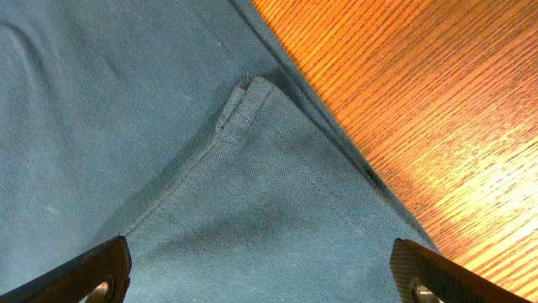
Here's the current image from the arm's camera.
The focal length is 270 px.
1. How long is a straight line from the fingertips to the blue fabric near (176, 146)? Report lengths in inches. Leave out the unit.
4.0
